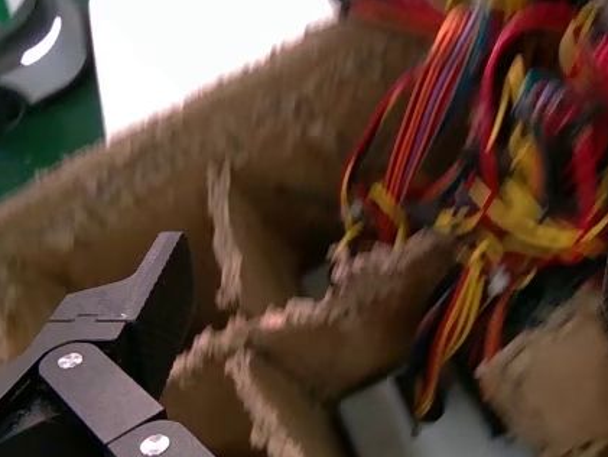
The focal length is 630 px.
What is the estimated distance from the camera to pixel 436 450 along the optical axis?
0.971 feet

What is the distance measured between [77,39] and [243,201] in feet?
6.387

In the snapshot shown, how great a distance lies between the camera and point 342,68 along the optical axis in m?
0.283

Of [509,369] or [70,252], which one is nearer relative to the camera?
[509,369]

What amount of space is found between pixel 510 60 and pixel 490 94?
0.060 ft

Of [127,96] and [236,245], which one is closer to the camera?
[236,245]

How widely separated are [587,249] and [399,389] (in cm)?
13.7

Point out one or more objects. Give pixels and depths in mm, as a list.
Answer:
- torn divider (318,337): 261 mm

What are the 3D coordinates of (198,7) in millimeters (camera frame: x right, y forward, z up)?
(-132, 806, 280)

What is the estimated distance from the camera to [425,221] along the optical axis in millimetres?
256

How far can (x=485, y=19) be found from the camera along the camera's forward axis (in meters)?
0.234

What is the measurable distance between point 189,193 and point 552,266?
0.171 meters

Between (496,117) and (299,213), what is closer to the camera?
(496,117)

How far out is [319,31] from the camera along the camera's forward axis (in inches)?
10.82

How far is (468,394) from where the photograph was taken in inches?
11.81

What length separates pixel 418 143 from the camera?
24.8cm

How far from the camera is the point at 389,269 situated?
238 millimetres

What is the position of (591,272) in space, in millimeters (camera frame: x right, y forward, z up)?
(104, 220, -16)
